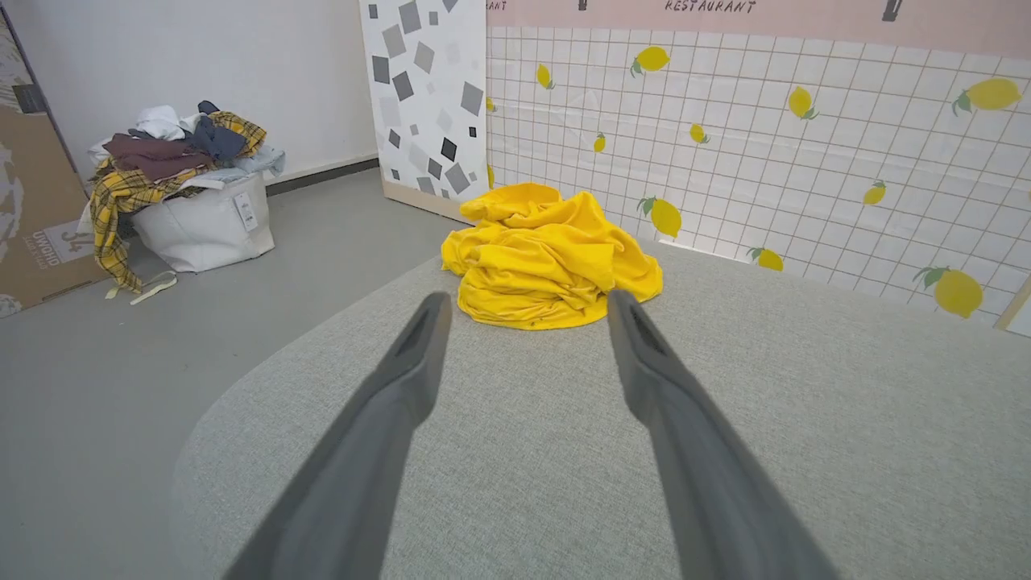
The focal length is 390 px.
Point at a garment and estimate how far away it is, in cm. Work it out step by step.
Location: (548, 257)
Edges: (458, 289), (618, 227)
Size in the image = sqrt((618 - 458)^2 + (289 - 227)^2) = 172 px
Real size: about 15.8 cm
Depth = focal length * real size / size in the image = 390 * 15.8 / 172 = 35.8 cm
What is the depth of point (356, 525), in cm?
5.7
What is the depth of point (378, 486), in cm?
6.5
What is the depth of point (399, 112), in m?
1.349
